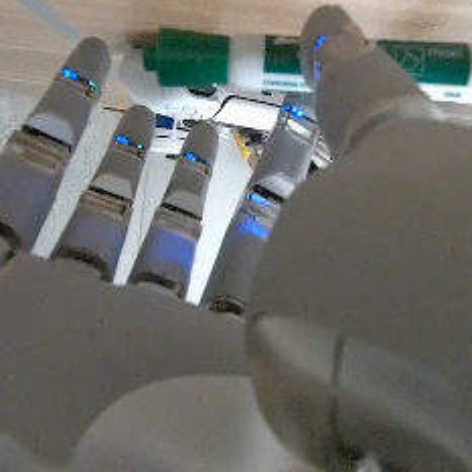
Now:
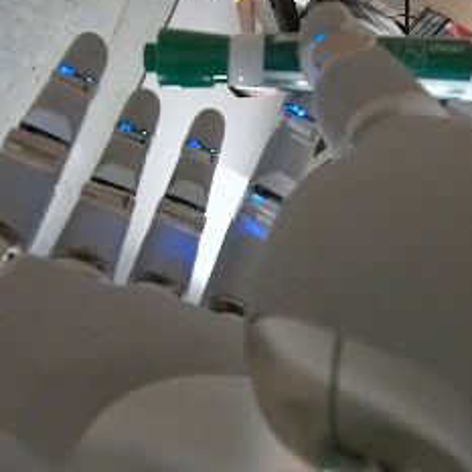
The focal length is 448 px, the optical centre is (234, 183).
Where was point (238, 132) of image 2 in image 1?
hidden
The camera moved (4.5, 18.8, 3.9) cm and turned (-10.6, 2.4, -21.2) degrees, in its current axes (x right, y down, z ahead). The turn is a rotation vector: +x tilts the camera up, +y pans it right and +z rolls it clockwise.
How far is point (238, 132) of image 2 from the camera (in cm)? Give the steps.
Same point in image 1: hidden, so can't triangulate
Depth by eye ~ 244.1 cm
